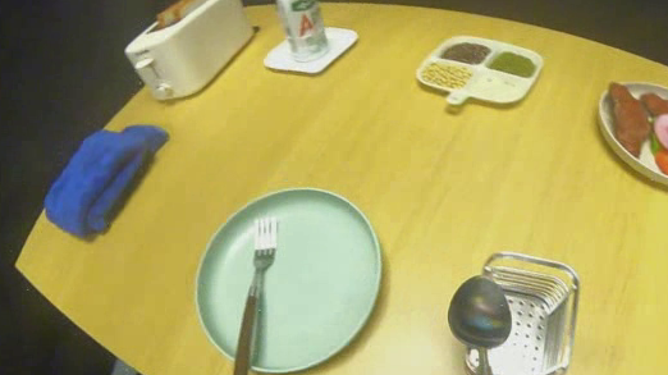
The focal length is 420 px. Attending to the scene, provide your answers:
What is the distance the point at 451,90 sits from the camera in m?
0.549

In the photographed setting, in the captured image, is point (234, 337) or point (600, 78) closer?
point (234, 337)

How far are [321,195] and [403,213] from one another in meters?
0.092

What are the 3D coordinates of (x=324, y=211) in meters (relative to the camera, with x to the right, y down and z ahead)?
(-0.010, 0.030, 0.464)

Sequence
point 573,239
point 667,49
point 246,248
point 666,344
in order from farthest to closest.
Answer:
point 667,49 → point 246,248 → point 573,239 → point 666,344

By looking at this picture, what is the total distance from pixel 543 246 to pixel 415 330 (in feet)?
0.546

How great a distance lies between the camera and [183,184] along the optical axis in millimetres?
587

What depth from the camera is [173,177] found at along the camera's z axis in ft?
1.988

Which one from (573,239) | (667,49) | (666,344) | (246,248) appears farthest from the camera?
(667,49)

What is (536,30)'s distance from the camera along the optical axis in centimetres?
66.3

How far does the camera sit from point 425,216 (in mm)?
445

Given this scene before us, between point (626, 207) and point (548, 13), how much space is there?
46.6 centimetres

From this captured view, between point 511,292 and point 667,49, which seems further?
point 667,49

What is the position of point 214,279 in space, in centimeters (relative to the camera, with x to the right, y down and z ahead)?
(-13.6, 10.4, 44.7)

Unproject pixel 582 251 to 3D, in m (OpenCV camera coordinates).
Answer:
(0.252, 0.066, 0.371)

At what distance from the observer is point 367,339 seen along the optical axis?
1.220 ft

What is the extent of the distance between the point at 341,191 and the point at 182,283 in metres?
0.227

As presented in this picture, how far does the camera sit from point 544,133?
19.23 inches

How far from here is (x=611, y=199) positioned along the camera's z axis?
40.5cm

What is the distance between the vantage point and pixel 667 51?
53.7 cm

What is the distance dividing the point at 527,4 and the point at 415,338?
0.670 meters

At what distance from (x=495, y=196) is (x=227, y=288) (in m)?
0.316

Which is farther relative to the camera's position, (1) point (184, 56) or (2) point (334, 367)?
(1) point (184, 56)
